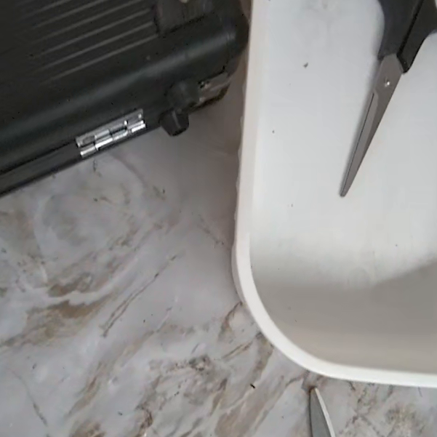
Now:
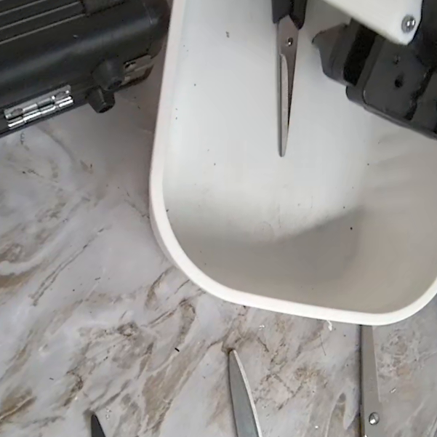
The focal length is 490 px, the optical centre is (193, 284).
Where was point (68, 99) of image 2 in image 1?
[141, 124]
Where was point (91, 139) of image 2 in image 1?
[164, 165]
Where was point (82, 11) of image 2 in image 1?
[156, 32]
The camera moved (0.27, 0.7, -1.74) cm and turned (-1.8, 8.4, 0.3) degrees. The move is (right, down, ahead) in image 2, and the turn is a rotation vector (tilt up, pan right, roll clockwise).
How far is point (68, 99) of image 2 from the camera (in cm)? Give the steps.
In image 1: (141, 124)
Lens distortion: small, but non-square pixels can throw off triangulation
Depth ≈ 23.0 cm
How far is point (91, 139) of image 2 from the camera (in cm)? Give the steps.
In image 1: (164, 165)
Lens distortion: small, but non-square pixels can throw off triangulation
Depth ≈ 26.4 cm
